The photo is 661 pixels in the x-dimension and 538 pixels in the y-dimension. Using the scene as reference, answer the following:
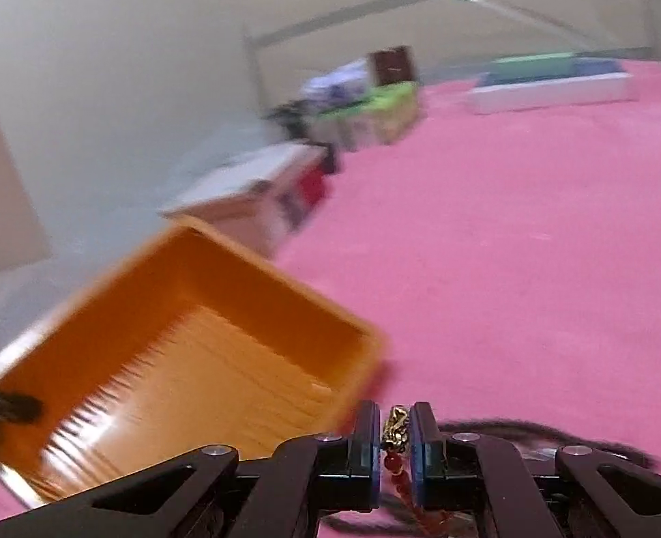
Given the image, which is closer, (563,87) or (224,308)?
(224,308)

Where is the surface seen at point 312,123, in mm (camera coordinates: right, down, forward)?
(-39, -281, 958)

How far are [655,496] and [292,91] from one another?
7.176 ft

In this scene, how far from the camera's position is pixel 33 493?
0.892 feet

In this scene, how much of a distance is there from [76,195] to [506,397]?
1.304m

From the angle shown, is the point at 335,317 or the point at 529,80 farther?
the point at 529,80

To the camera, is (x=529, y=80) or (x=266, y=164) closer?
(x=266, y=164)

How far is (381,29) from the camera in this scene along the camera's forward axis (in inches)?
72.52

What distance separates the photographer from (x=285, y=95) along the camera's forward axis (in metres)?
2.110

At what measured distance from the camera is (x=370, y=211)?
732 millimetres

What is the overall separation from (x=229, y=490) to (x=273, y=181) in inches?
25.47

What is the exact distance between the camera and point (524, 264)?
488 millimetres

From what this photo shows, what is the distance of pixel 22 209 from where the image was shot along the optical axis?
119.8 centimetres

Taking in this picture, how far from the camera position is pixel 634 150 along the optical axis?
25.76 inches

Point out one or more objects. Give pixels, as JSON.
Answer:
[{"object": "gold charm", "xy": [396, 435]}]

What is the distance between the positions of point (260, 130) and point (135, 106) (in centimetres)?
42.4

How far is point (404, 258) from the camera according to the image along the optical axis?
0.575 meters

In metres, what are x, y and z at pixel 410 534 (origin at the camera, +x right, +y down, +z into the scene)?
(0.044, 0.155, 0.266)
